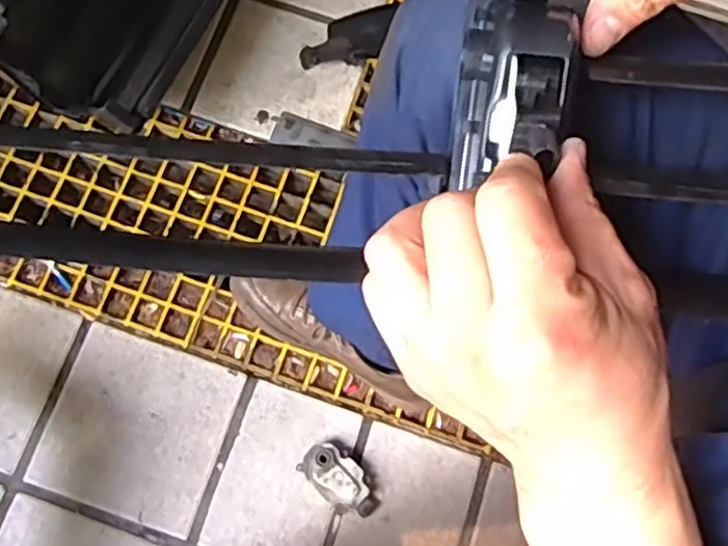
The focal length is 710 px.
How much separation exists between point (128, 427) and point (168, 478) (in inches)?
2.98

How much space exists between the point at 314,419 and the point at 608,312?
618 mm

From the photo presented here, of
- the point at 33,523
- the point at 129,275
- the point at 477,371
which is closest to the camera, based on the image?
the point at 477,371

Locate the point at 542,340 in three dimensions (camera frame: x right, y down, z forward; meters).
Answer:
(0.057, 0.022, 0.235)

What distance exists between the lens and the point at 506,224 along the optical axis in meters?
0.25

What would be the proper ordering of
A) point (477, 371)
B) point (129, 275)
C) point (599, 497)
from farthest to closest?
point (129, 275) > point (599, 497) > point (477, 371)

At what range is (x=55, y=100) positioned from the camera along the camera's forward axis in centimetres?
77.5

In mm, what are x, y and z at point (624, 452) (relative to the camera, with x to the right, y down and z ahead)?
(93, 65, 263)

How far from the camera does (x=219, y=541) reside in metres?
0.78

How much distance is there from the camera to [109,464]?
30.76 inches

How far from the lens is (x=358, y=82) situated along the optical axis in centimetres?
99.9

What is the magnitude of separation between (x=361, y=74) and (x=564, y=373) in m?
0.82

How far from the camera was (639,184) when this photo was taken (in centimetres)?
32.9

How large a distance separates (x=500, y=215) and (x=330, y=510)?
632 millimetres

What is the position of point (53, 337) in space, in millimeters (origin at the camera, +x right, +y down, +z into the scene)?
(-385, 80, 843)

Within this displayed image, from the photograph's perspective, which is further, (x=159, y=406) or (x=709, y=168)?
(x=159, y=406)

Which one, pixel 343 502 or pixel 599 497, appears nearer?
pixel 599 497

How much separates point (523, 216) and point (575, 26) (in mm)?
112

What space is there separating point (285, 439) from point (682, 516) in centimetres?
59.2

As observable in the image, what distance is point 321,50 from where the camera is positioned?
966 millimetres

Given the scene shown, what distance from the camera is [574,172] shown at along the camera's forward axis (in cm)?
28.4

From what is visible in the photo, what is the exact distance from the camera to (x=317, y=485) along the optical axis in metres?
0.79

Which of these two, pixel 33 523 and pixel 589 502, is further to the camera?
pixel 33 523
